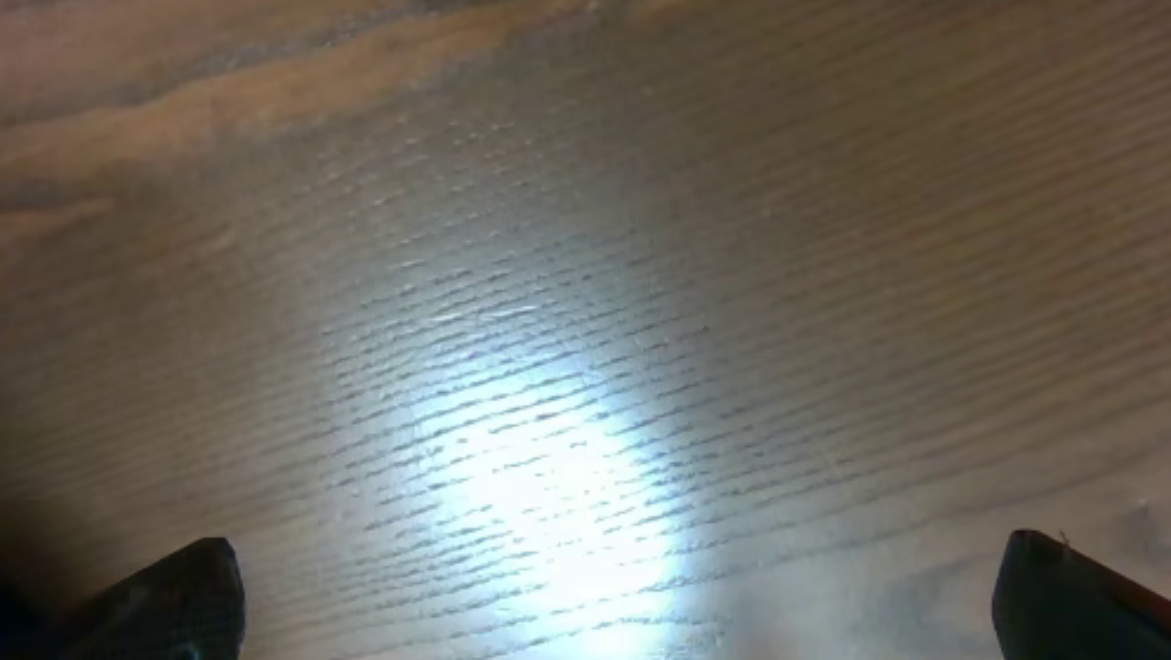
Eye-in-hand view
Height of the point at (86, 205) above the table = 0.0cm
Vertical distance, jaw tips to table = 11.7cm
